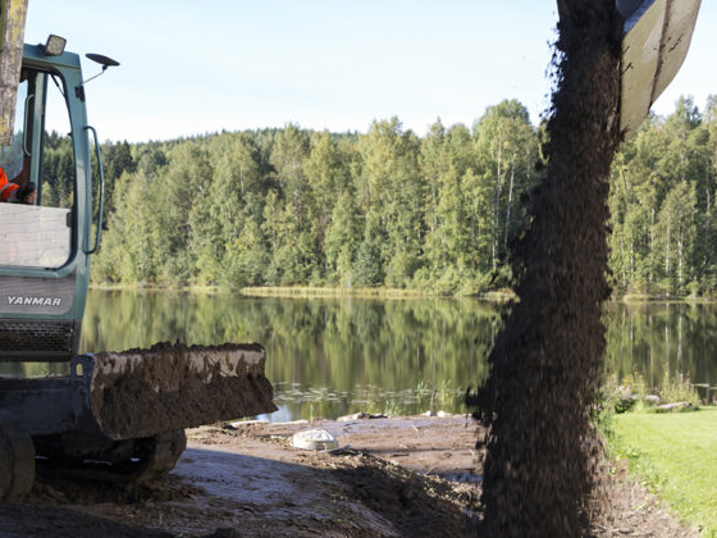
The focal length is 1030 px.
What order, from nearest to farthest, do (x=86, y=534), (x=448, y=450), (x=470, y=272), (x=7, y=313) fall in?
(x=86, y=534), (x=7, y=313), (x=448, y=450), (x=470, y=272)

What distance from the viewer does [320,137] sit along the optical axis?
65063mm

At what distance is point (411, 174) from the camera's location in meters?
57.9

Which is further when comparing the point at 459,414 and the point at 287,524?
the point at 459,414

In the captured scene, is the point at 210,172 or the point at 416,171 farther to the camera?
the point at 210,172

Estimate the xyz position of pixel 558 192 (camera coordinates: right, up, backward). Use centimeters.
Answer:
(87, 33, -444)

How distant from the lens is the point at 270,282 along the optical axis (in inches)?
2409

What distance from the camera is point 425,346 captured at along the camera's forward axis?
100ft

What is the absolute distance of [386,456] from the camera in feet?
37.5

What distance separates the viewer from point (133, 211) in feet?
225

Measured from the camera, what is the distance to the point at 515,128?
180ft

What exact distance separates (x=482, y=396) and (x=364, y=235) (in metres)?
53.8

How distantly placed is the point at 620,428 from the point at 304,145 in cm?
5506

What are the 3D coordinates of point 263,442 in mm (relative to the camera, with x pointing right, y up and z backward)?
(-938, -1708, -10239)

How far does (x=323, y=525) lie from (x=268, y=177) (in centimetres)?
6091

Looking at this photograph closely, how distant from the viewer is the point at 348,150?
6629 cm

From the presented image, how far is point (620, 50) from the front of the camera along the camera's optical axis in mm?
4288

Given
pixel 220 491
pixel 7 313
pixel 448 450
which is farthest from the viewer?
pixel 448 450

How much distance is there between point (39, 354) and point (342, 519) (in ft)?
7.14

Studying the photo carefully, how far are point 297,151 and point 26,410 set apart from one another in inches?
2411

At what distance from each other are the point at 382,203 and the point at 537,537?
54.5 metres

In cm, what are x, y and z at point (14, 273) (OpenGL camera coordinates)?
(-193, -2, -585)

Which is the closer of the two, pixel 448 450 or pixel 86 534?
pixel 86 534
